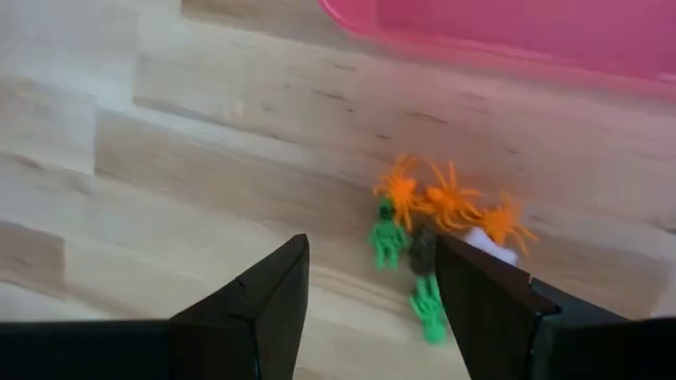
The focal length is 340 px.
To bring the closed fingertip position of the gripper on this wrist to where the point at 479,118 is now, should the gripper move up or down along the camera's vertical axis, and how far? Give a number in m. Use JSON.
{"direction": "up", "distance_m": 0.049}

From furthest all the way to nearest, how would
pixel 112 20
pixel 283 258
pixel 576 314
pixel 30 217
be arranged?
pixel 30 217 → pixel 112 20 → pixel 283 258 → pixel 576 314

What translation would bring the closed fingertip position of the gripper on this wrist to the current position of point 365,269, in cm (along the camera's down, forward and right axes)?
(2.1, 6.2, 0.0)

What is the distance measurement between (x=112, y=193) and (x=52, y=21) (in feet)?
0.30

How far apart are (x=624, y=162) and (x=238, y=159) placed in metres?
0.17

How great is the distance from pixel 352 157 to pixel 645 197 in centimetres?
12.4

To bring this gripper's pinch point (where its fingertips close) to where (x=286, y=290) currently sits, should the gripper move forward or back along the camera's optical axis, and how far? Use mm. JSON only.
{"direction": "back", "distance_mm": 33}

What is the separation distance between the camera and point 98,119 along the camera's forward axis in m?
0.18

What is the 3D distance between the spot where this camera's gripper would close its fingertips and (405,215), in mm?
49

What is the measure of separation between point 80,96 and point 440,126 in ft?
0.62

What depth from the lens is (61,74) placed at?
18.1 cm

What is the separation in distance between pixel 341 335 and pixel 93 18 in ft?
0.68

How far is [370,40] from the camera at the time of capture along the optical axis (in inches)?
5.82

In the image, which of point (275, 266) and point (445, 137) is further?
point (445, 137)

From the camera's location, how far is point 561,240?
150 mm

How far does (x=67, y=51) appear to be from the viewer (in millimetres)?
177

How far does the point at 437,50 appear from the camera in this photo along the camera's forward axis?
144 mm

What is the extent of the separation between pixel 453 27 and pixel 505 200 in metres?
0.08

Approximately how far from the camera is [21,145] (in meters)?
0.20

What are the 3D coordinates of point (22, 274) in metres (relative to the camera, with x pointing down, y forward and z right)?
(0.055, 0.217, -0.206)

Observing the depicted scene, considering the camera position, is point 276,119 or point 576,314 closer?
point 576,314

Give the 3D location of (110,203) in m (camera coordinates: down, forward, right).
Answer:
(0.008, 0.192, -0.133)

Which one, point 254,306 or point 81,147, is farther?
point 81,147

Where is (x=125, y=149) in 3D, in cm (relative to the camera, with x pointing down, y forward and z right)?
(-2.2, 18.3, -11.8)

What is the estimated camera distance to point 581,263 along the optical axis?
0.15m

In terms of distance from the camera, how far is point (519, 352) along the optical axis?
0.06m

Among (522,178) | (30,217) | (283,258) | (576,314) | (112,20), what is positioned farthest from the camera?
(30,217)
